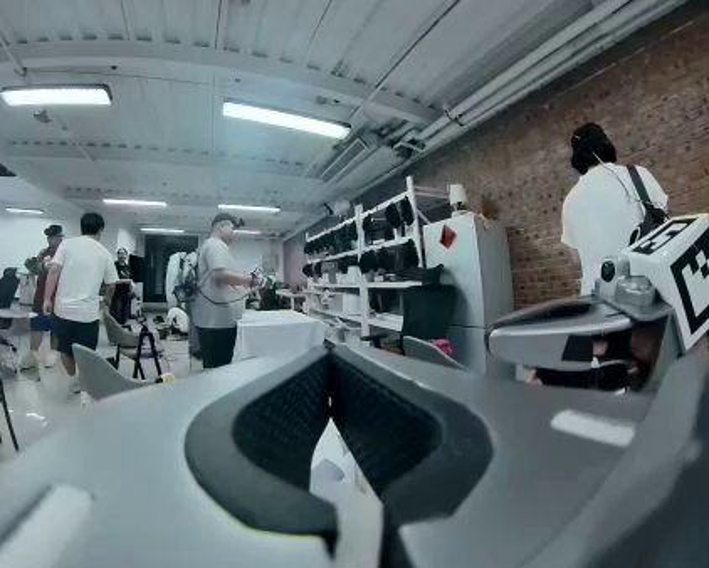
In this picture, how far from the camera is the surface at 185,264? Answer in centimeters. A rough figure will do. Around 175 cm.
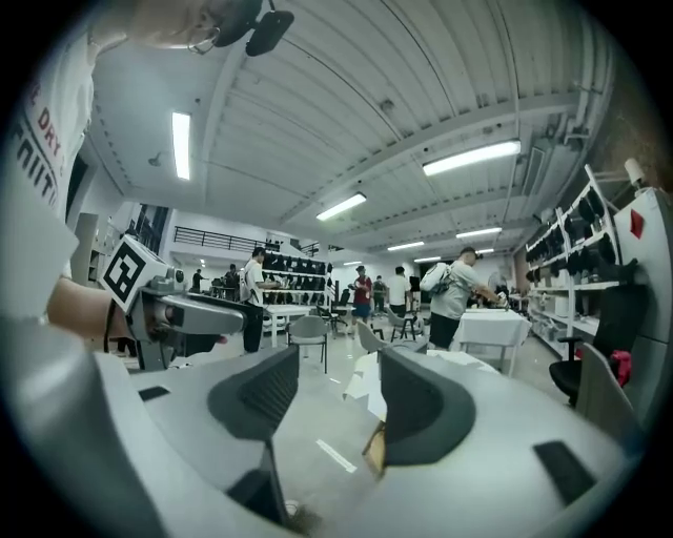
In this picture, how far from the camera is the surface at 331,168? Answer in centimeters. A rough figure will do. Around 227 cm.
